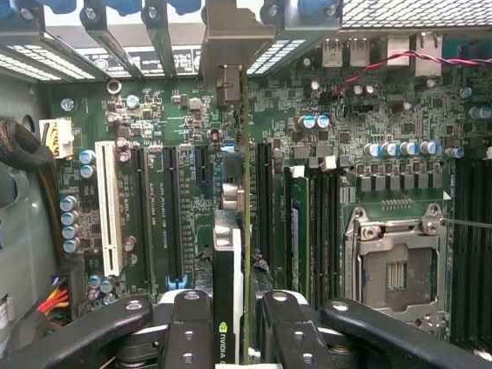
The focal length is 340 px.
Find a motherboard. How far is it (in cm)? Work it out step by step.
Location: (351, 164)
Endpoints: (60, 185), (453, 202)
Size in the image = sqrt((453 - 60)^2 + (202 - 185)^2) = 393 px
Real size ≈ 27.1 cm
Depth = focal length * real size / size in the image = 340 * 27.1 / 393 = 23.4 cm
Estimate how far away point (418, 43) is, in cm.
20.1
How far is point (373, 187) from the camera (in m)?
0.231
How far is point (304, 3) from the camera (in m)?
0.111
